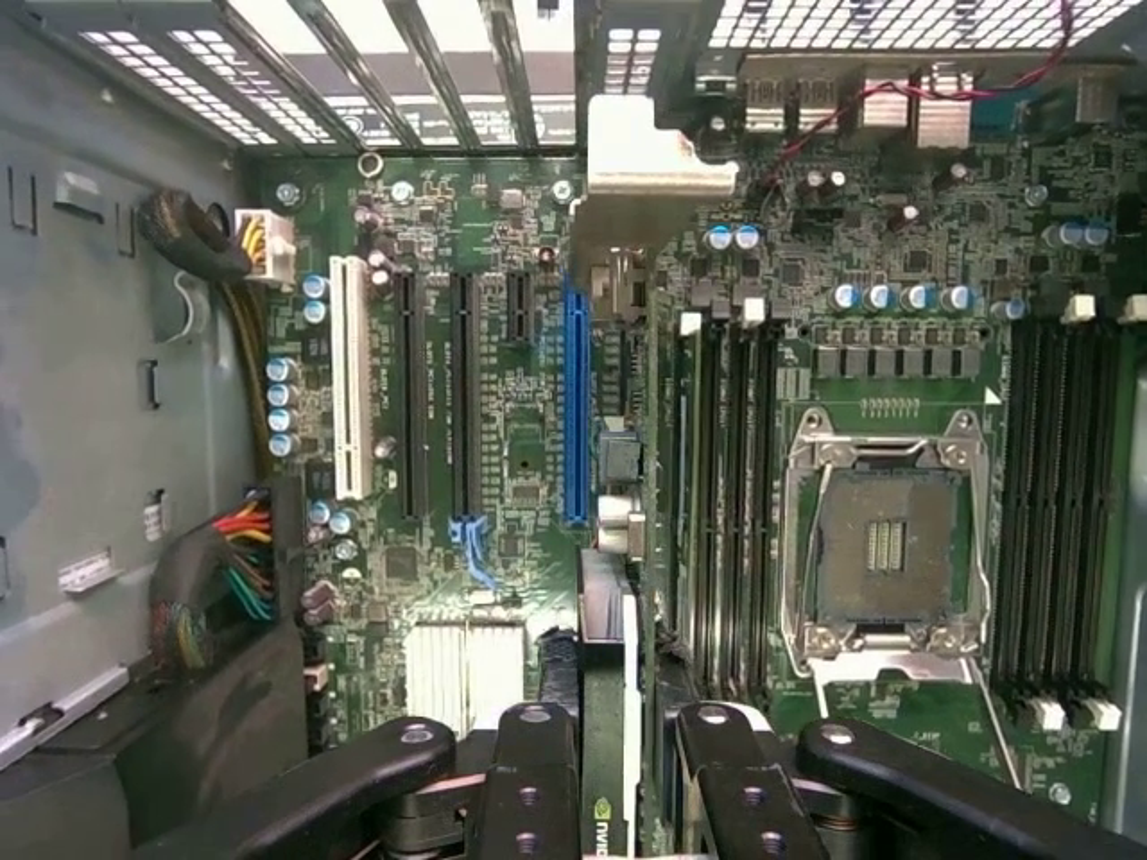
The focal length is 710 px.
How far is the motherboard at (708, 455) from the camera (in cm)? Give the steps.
Real size ≈ 31.3 cm
Edges: (277, 435), (1120, 475)
Size in pixels = √((1120 - 277)² + (475 - 435)²) = 844 px
Distance from the camera = focal length × real size / size in pixels = 710 × 31.3 / 844 = 26.3 cm
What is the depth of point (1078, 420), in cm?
25.7
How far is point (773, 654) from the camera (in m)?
0.269
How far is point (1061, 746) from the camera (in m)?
0.272
